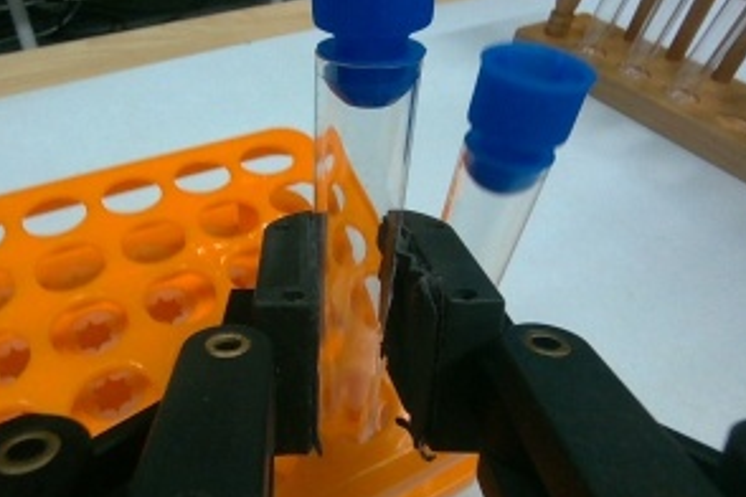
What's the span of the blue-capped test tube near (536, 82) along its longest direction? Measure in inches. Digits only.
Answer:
1.2
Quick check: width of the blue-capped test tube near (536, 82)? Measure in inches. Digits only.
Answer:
0.5
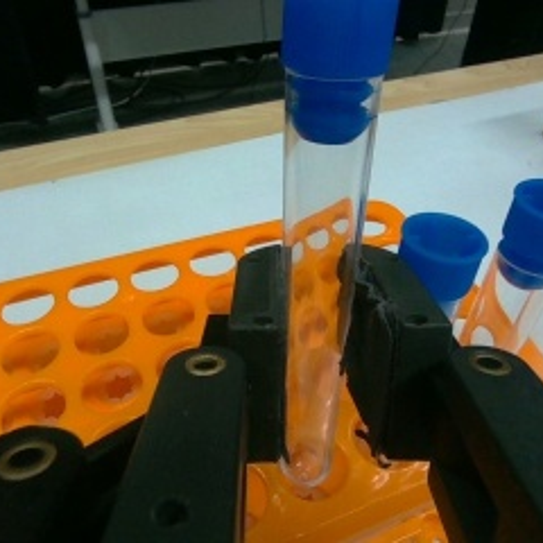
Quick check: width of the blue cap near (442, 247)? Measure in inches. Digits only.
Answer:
0.5
